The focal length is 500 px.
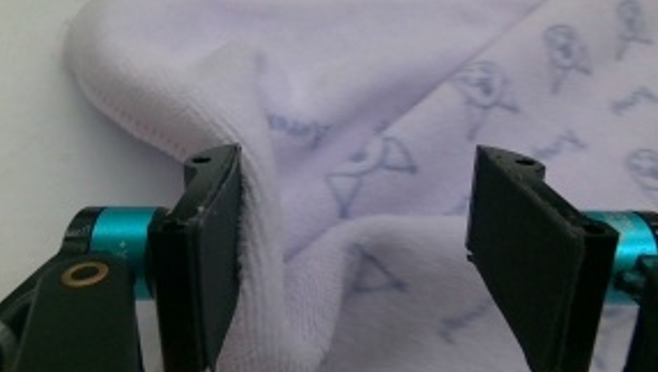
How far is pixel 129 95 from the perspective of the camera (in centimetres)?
12.5

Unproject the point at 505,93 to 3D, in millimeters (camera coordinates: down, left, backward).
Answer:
(-34, -63, -182)

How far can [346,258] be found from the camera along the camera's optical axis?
11.4cm

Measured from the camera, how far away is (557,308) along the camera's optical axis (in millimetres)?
72

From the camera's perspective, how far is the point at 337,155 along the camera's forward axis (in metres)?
0.154

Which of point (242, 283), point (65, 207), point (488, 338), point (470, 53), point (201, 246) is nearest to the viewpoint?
point (201, 246)

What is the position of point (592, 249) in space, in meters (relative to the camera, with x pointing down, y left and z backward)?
(0.009, -0.036, -0.071)

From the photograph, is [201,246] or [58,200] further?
[58,200]

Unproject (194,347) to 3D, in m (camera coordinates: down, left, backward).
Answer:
(0.023, 0.020, -0.073)

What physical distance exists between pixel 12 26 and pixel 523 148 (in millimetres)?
186

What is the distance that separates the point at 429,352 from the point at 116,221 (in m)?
0.072

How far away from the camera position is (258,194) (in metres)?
0.095

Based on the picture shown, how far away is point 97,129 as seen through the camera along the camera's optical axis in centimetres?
15.4

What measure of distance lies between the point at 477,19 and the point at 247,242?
161mm

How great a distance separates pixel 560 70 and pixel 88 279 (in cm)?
18.9

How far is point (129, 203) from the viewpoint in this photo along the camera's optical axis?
143mm

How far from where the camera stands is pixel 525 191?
82 mm

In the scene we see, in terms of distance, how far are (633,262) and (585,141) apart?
0.124 metres

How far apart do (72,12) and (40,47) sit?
0.068 feet

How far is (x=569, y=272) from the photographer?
2.80 inches

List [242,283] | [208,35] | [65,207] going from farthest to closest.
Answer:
[208,35], [65,207], [242,283]

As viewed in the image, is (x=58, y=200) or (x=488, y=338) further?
(x=58, y=200)
